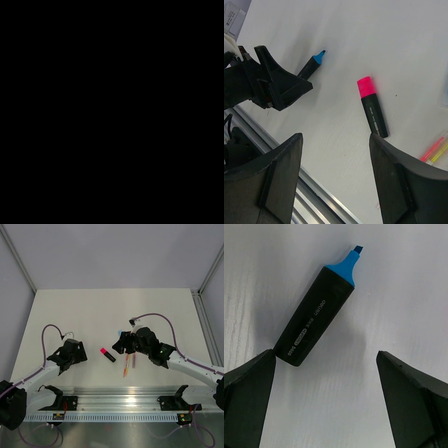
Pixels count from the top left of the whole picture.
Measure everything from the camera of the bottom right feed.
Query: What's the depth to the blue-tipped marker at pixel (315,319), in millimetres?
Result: 147
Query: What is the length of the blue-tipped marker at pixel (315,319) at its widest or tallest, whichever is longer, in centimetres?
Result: 9.9
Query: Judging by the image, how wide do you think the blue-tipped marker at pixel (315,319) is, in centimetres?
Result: 2.6
